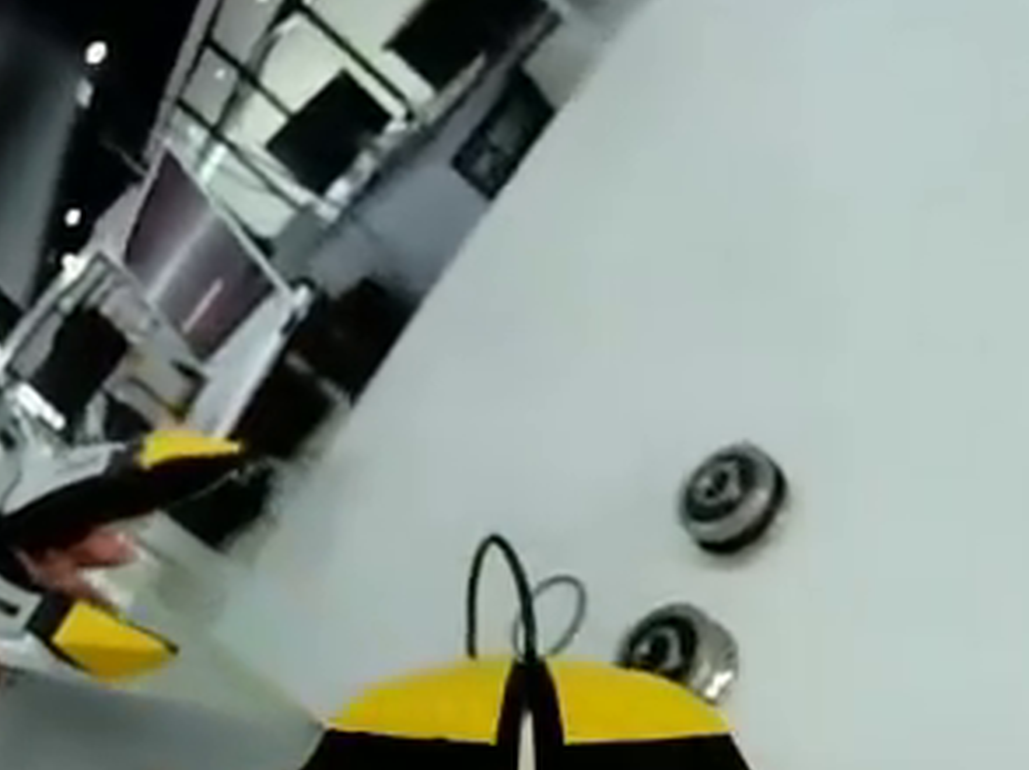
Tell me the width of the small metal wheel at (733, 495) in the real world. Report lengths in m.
~0.041 metres
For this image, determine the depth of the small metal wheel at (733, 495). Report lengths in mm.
~253 millimetres
